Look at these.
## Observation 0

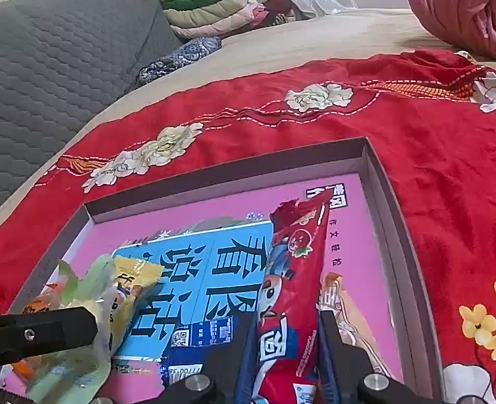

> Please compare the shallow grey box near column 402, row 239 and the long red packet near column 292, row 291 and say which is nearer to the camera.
The long red packet.
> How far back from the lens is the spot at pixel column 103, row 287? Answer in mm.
Approx. 165 mm.
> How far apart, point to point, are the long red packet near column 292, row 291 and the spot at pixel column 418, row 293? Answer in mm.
Approx. 60 mm.
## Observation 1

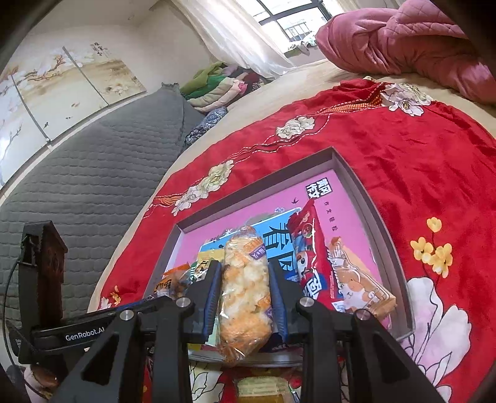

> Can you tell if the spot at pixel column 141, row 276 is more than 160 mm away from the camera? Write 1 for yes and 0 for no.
1
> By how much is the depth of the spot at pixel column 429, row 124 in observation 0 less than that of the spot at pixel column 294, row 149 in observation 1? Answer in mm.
42 mm.
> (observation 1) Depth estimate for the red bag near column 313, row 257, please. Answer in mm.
Approx. 114 mm.
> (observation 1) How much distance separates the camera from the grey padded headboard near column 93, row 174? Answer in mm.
Approx. 644 mm.
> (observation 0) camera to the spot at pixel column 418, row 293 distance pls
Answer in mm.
Approx. 120 mm.
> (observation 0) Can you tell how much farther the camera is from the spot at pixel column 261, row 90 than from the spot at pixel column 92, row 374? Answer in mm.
Approx. 373 mm.
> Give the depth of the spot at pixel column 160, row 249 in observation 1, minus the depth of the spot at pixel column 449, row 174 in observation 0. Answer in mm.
154 mm.
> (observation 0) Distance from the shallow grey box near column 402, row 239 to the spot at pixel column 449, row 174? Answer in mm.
Approx. 102 mm.
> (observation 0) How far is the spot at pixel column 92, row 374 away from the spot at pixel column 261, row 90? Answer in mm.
Approx. 470 mm.
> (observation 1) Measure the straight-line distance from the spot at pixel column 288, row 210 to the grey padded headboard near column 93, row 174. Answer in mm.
Approx. 872 mm.
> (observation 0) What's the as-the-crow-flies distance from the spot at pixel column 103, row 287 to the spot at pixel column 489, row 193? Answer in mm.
Approx. 260 mm.
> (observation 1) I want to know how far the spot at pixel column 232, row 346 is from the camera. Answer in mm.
Approx. 89 mm.
